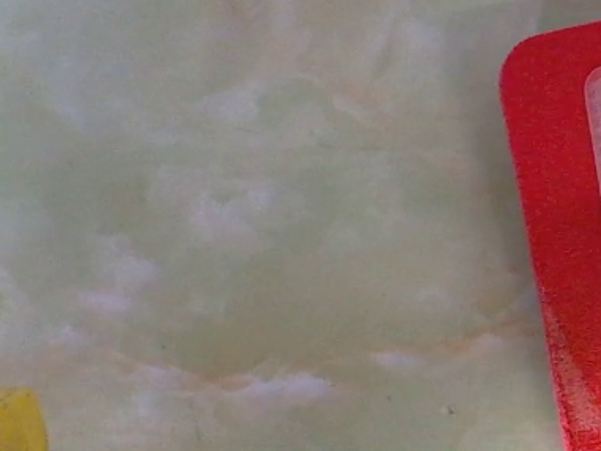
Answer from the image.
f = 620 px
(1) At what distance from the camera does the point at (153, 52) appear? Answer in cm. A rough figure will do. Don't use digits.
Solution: eleven centimetres
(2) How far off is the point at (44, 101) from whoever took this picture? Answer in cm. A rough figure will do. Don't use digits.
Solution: eleven centimetres
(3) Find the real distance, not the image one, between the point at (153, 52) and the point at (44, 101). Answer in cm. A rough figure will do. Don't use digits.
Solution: two centimetres
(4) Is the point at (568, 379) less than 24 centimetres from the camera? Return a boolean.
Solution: true
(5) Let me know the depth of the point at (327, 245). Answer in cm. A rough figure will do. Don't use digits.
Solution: ten centimetres
